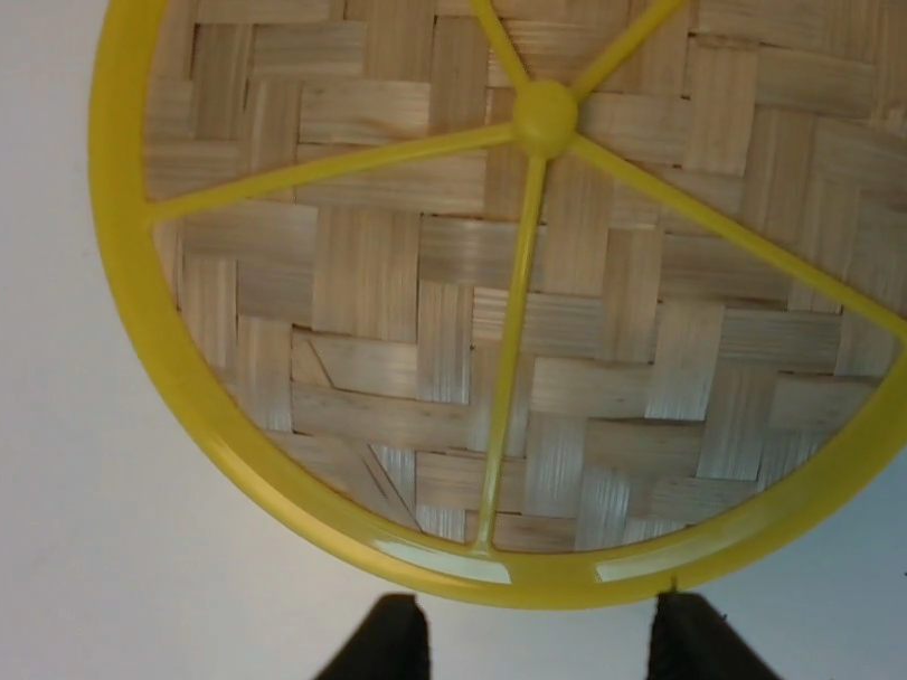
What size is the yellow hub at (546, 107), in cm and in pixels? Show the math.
Physical size ≈ 1.6 cm
Endpoints: (540, 156), (550, 81)
Size in pixels = √((550 − 540)² + (156 − 81)²) = 76 px
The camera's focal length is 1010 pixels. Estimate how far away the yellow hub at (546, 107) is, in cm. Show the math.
Depth = focal length × physical size / size in pixels = 1010 × 1.6 / 76 = 21.3 cm
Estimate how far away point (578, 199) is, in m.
0.225
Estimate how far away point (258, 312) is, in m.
0.240
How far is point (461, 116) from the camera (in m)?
0.225
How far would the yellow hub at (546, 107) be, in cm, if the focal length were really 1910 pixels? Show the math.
Depth = focal length × physical size / size in pixels = 1910 × 1.6 / 76 = 40.2 cm
